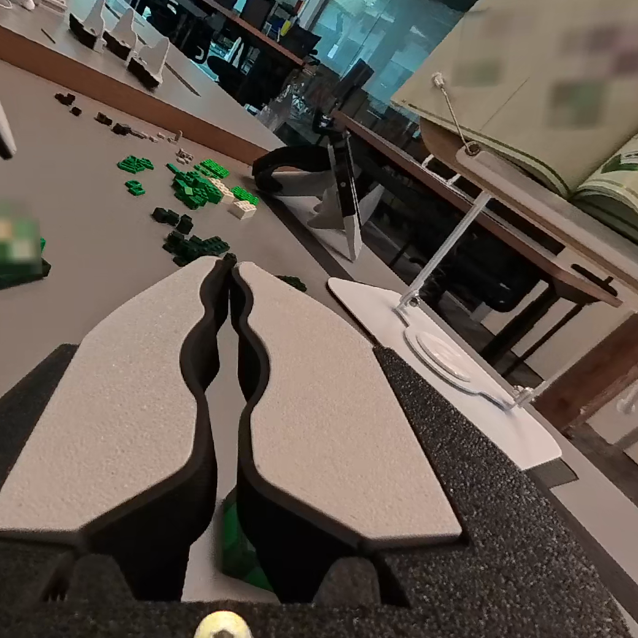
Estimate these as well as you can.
Question: Answer this for the image: the spot at x=375, y=445 closer to the camera than the spot at x=72, y=291? Reply YES or NO.
Answer: YES

Question: What depth does the camera see the spot at x=407, y=99 at, in millimeters? Just the number.
Answer: 484

Question: I want to know how far the spot at x=303, y=47 is from the camera. Measure in millimeters. Just the number.
Answer: 3674

Question: Looking at this photo, what's the depth of the spot at x=122, y=142, in millimeters? Just the number.
Answer: 457

Question: the spot at x=115, y=210 or the spot at x=83, y=367 nearer to camera
Answer: spot at x=83, y=367

Question: Can you measure the spot at x=83, y=367 to the spot at x=303, y=47, in millimeters? Just the number.
Answer: 4143

